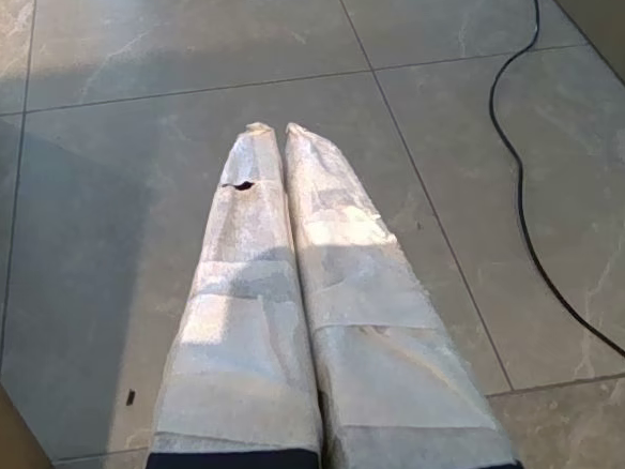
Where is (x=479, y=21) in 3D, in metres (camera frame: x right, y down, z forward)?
(0.311, -0.400, 1.342)

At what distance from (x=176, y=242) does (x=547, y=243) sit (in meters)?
0.51

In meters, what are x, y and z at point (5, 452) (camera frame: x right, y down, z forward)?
(-0.256, 0.183, 0.569)

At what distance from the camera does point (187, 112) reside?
3.750 ft

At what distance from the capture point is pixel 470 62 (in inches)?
49.53

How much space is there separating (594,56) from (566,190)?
0.35 m

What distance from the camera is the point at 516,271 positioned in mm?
974

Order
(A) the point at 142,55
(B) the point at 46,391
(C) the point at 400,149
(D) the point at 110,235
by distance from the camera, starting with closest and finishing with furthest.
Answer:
1. (B) the point at 46,391
2. (D) the point at 110,235
3. (C) the point at 400,149
4. (A) the point at 142,55

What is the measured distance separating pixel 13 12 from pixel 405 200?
870 mm

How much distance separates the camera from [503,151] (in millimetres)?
1121

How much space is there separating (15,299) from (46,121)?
35.6cm

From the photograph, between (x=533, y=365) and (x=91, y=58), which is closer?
(x=533, y=365)

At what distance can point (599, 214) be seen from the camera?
3.434 feet

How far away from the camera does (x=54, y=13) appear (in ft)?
4.30

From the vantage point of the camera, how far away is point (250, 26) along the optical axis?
1.31 m

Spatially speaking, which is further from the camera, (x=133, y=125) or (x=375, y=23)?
(x=375, y=23)

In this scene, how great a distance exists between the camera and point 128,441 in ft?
2.59

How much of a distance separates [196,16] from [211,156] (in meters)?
0.39

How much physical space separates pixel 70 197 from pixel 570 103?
820mm

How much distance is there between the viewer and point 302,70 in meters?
1.23

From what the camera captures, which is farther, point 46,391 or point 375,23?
point 375,23

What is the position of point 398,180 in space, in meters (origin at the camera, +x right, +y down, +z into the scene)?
(0.125, -0.081, 1.070)

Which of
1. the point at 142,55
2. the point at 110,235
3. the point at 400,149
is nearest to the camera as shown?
the point at 110,235
